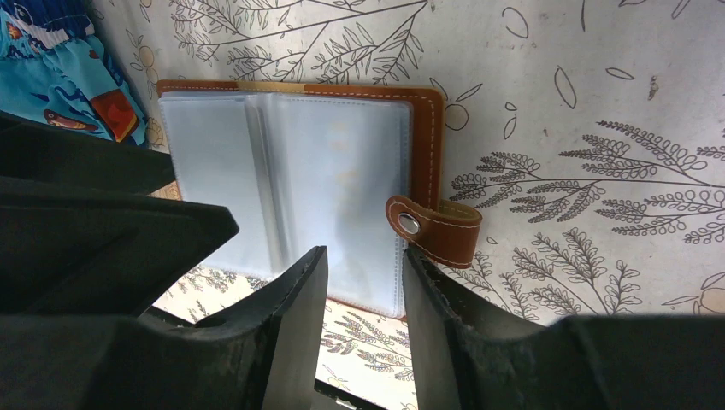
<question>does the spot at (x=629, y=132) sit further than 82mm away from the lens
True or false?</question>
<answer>True.</answer>
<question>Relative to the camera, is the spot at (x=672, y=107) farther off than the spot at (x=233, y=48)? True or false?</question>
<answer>False.</answer>
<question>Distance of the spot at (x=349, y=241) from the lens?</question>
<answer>Roughly 167mm.</answer>
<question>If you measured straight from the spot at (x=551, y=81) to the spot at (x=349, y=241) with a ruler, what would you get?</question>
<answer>Roughly 100mm.</answer>
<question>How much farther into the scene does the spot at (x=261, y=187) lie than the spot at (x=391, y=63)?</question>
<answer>Roughly 39mm.</answer>
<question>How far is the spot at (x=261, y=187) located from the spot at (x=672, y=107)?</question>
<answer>Roughly 153mm.</answer>
